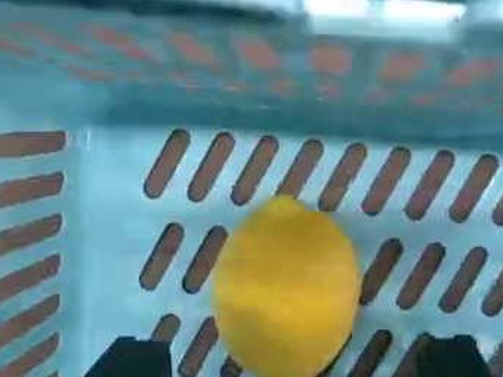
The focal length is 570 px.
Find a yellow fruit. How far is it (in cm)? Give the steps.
Pixel: (284, 290)
Edge pixels: (245, 371), (325, 213)
Apparent size = sqrt((325 - 245)^2 + (371 - 213)^2) = 177 px
Real size: about 7.8 cm
Depth = focal length * real size / apparent size = 570 * 7.8 / 177 = 25.1 cm
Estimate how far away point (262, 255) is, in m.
0.238
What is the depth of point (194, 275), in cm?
29.1
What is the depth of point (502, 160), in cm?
28.4
